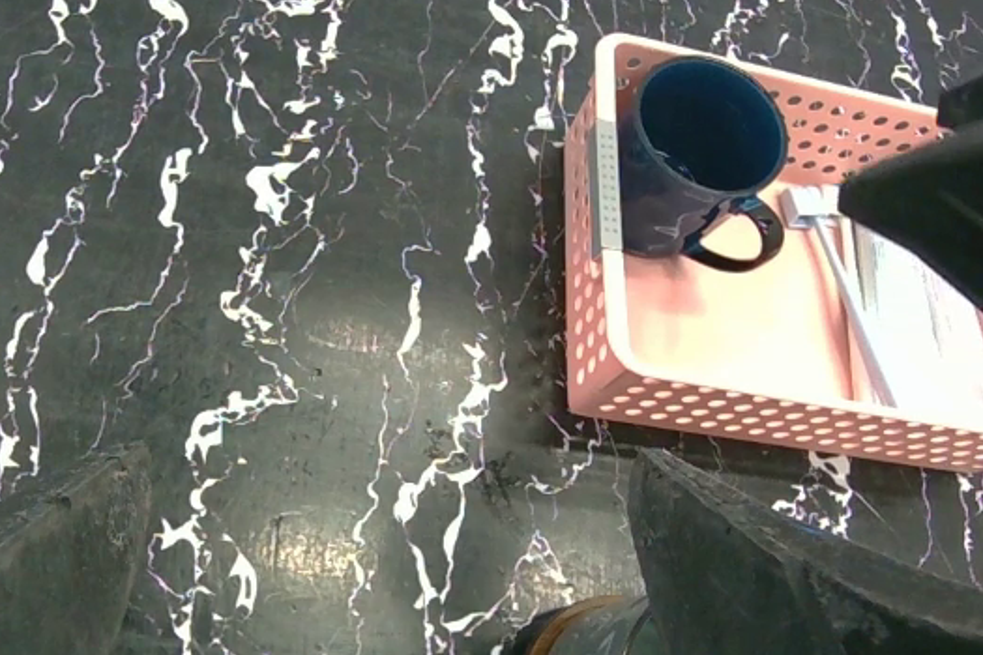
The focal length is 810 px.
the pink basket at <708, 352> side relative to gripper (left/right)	right
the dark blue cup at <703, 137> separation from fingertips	41.7 cm
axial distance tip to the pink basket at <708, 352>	23.5 cm
